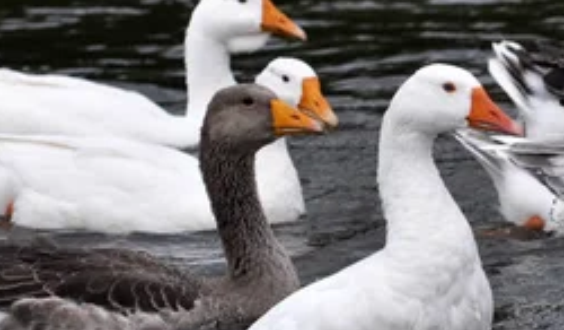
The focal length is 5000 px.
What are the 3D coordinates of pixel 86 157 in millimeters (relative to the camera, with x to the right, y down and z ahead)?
(-1068, -43, 27377)

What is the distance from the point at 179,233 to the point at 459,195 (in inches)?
80.6

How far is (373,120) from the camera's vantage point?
30765 millimetres

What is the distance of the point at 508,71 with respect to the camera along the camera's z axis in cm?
2937

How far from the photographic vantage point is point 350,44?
34.0 m

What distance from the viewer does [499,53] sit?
96.1 feet

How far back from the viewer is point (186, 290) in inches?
914

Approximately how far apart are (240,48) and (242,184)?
21.8 feet

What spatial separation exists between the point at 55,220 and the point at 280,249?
4.03m

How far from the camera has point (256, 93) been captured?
23586 millimetres

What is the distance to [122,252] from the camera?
2388 cm

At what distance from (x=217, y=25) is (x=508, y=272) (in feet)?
17.8

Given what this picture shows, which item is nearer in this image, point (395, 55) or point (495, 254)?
point (495, 254)

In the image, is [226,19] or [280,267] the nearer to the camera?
[280,267]

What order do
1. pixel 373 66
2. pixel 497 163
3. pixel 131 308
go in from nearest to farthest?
pixel 131 308
pixel 497 163
pixel 373 66

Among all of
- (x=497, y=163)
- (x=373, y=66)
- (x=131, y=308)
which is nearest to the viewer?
(x=131, y=308)

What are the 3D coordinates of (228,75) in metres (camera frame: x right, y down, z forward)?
(-0.32, -0.55, 30.61)

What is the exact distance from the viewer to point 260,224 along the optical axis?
938 inches

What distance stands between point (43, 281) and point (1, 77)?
7.42 m

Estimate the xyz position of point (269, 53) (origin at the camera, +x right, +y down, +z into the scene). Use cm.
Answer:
(-9, -80, 3592)

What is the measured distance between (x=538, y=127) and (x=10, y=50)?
620 centimetres

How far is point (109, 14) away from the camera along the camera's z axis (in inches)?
1431

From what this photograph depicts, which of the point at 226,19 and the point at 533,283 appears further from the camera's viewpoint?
the point at 226,19
